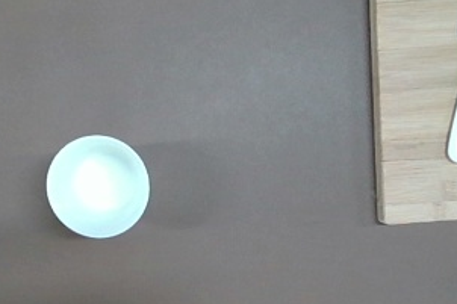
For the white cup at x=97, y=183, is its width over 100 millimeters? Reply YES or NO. NO.
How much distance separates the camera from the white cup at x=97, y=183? 45.7 centimeters.
